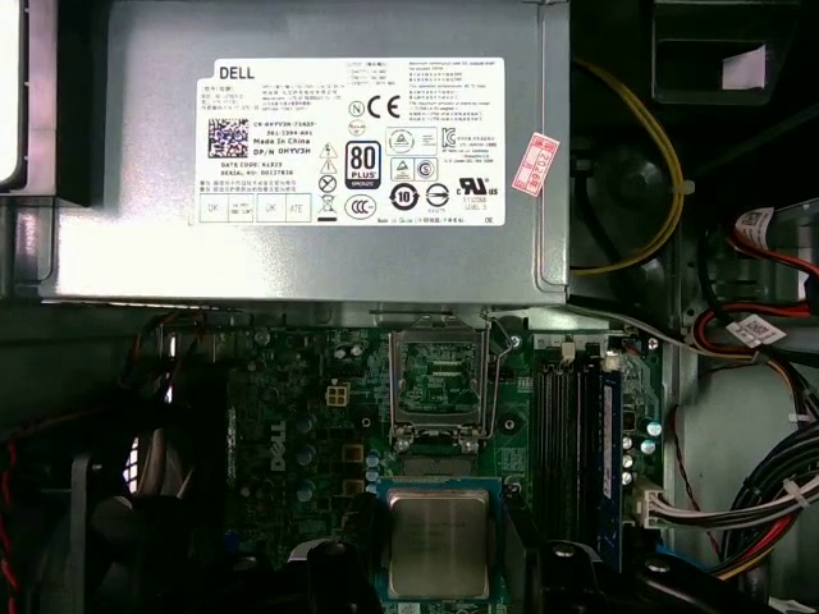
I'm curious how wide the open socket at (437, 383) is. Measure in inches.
1.9 inches
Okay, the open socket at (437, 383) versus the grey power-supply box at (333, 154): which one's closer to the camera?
The grey power-supply box
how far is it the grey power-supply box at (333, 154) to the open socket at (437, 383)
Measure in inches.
6.4 inches
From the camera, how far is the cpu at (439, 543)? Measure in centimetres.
14.5 centimetres
